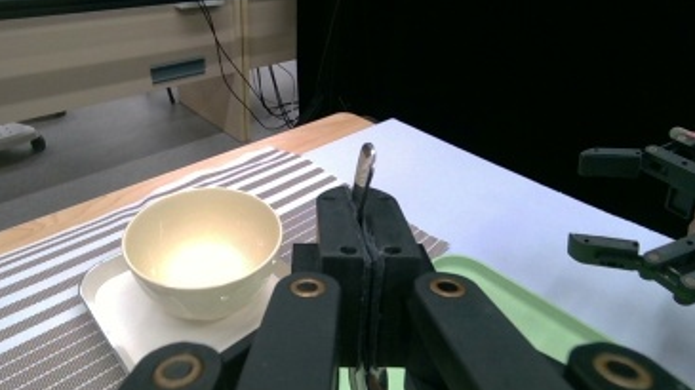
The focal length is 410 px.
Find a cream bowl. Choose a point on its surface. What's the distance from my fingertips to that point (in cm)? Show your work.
Where the fingertips would meet: at (346, 224), depth ≈ 11.4 cm
Cream bowl: at (202, 238), depth ≈ 37.3 cm
Forward = object depth − fingertip depth = 37.3 − 11.4 = 25.9 cm
Right of the fingertips ≈ -10.8 cm
Down from the fingertips ≈ 3.0 cm
Straight-line distance = √(forward² + right² + down²) = √(25.9² + (-10.8)² + 3.0²) = 28.2 cm
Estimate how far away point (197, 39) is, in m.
1.452
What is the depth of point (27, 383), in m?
0.284
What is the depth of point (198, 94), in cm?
190.5
